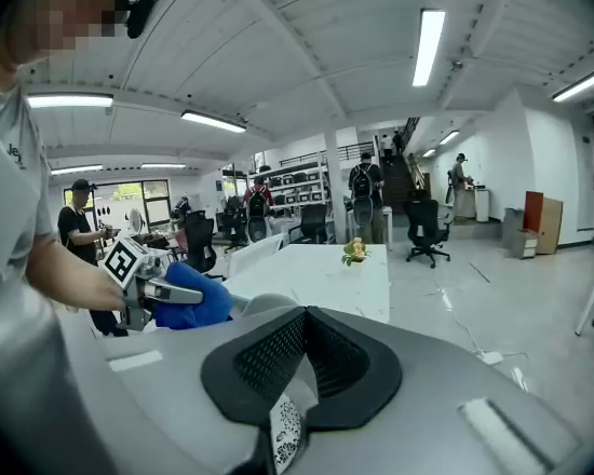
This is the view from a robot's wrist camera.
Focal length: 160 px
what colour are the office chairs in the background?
The office chairs are black.
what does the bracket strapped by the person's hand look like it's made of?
metal
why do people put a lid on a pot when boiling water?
The lid keeps heat and steam in, so the water boils faster.
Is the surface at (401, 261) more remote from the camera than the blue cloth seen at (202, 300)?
Yes
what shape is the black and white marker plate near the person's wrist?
flat square
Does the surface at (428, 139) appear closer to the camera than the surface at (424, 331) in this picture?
No
